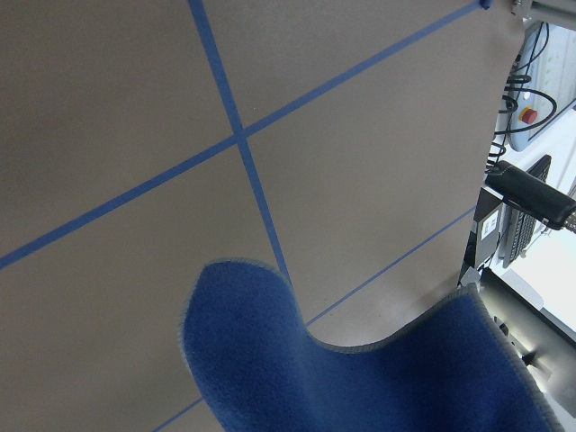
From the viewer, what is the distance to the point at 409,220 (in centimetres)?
66.9

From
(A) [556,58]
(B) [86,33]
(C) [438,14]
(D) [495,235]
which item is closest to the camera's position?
(B) [86,33]

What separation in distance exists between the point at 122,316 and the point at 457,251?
682mm

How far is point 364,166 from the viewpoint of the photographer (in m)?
0.520

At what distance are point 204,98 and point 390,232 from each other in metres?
0.406

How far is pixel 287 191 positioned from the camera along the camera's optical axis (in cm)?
46.5

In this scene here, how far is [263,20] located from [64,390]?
0.425m

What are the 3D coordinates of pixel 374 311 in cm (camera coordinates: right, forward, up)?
(16.7, 80.8, -18.0)

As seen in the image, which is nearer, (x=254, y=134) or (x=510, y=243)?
(x=254, y=134)

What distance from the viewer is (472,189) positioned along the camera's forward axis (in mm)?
732

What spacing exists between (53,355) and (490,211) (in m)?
0.893

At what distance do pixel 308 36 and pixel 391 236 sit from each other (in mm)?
384

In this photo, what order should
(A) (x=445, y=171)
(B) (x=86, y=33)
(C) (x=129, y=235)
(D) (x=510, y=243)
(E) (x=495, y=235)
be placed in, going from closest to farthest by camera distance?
(B) (x=86, y=33) → (C) (x=129, y=235) → (A) (x=445, y=171) → (E) (x=495, y=235) → (D) (x=510, y=243)

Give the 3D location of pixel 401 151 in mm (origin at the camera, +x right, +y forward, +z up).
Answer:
(148, 545, 87)

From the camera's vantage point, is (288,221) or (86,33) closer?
(86,33)

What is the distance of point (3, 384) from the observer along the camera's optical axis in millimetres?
397

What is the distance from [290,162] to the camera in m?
0.441

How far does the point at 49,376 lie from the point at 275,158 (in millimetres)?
320

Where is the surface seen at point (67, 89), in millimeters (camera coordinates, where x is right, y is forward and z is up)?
(-149, 281, 87)

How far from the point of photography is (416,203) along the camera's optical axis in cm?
64.9

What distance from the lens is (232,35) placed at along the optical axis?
0.325 metres

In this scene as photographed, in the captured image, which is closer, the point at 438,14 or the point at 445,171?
the point at 438,14

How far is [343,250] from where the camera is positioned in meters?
0.609
